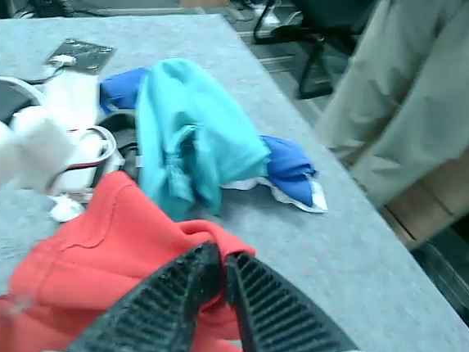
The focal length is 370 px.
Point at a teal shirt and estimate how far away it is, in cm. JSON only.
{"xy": [199, 143], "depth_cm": 41.5}
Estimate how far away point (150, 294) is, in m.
0.102
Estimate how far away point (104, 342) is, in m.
0.085
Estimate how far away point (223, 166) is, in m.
0.442
